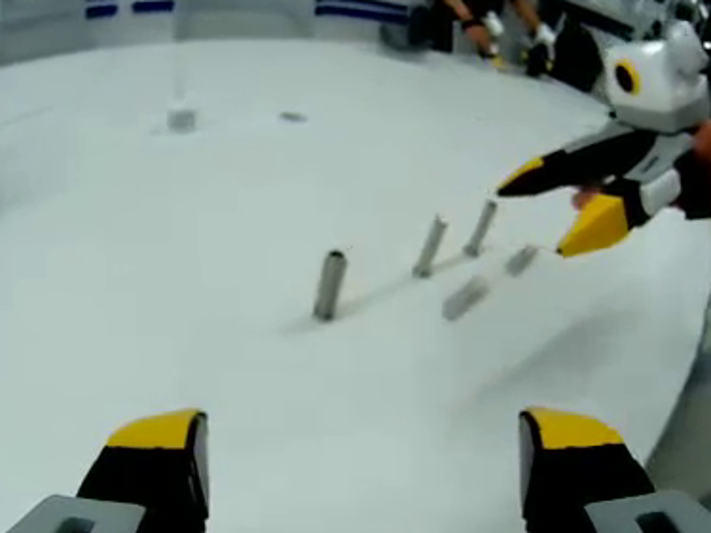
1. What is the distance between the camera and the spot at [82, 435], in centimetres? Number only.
18.2
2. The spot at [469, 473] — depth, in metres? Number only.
0.218
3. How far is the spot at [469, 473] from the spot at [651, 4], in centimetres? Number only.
244.0
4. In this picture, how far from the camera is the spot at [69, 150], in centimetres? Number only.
38.9
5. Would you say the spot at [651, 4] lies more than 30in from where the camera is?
yes
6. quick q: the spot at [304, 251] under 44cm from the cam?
yes
